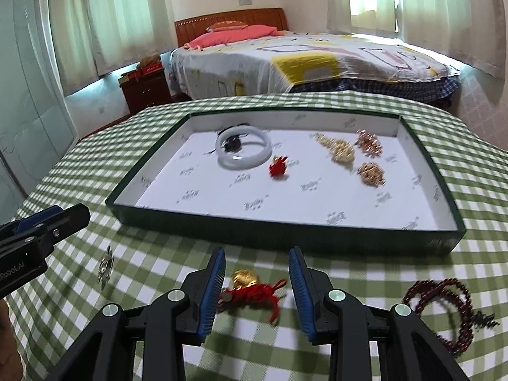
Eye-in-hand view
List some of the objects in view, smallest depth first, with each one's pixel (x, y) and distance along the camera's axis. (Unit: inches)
- small red ornament: [257, 294], 5.4 in
- silver hair clip: [106, 262], 6.8 in
- beige beaded jewelry: [371, 174], 8.2 in
- small red ornament: [278, 168], 9.2 in
- beige beaded jewelry: [342, 151], 9.3 in
- white ring bangle: [231, 161], 10.0 in
- bed: [292, 62], 20.2 in
- red pillow: [210, 39], 65.4 in
- red pillow: [227, 25], 67.3 in
- brown wooden nightstand: [151, 89], 70.4 in

